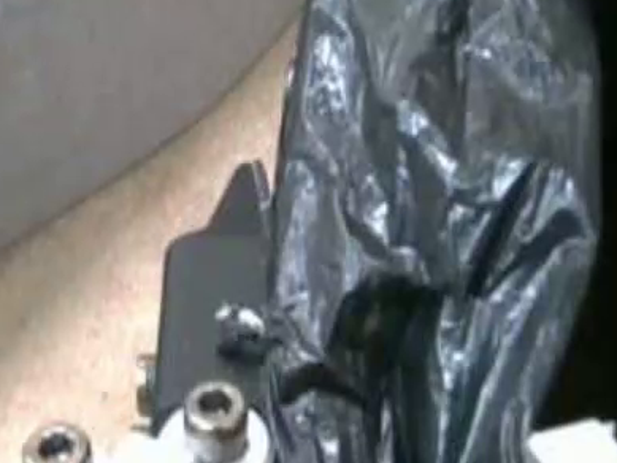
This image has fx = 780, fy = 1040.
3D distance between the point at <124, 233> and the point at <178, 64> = 122 mm
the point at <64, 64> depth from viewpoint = 579 mm
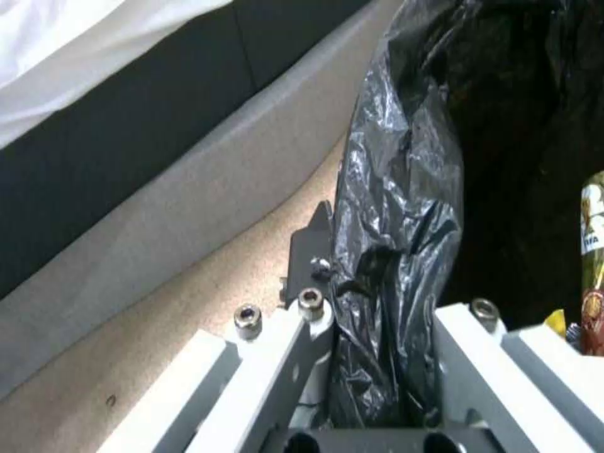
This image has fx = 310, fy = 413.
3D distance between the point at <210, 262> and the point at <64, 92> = 319 mm
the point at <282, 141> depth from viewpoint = 597 mm
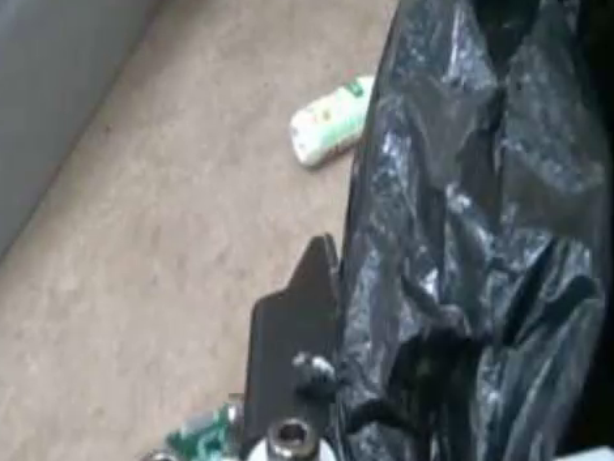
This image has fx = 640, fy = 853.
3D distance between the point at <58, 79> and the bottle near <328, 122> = 347 mm
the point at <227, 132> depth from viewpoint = 792 mm
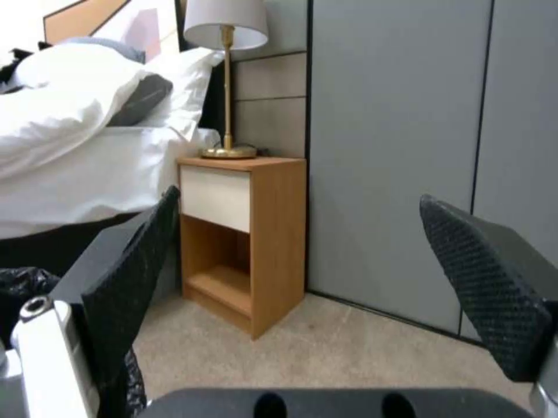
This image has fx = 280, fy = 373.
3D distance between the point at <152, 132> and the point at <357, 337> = 860 mm
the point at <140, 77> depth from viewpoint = 948 mm
